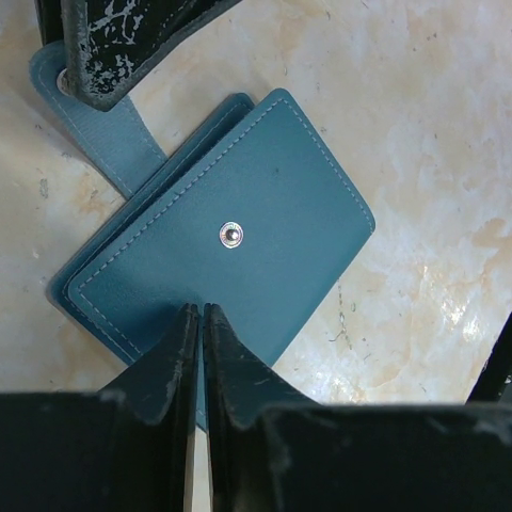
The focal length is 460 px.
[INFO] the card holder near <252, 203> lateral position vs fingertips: Right 1.9 cm
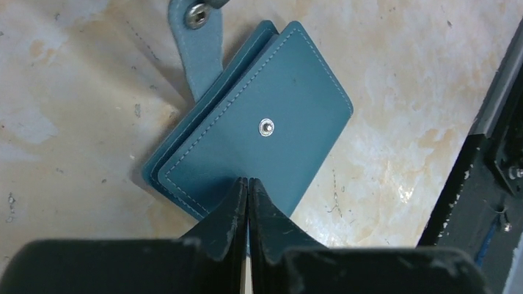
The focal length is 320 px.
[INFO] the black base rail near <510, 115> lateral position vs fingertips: Right 26.2 cm
